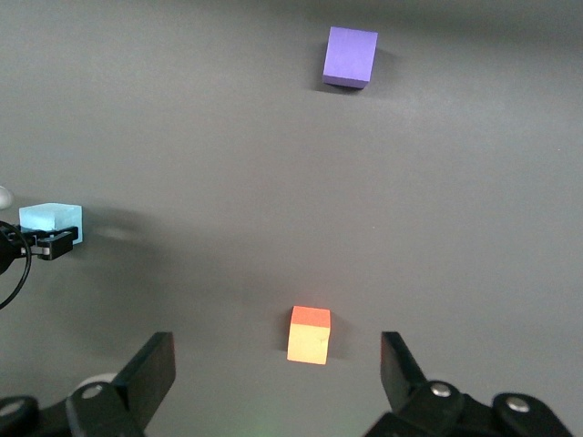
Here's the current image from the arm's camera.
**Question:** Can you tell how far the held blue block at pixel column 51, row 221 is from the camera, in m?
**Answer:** 0.53

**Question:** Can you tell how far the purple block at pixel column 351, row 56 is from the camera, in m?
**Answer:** 0.46

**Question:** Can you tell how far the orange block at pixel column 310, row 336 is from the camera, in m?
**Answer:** 0.53

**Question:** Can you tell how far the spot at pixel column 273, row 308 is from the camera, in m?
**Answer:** 0.59

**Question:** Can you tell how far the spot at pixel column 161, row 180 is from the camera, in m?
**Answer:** 0.56

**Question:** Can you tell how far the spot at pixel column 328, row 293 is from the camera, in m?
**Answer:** 0.58

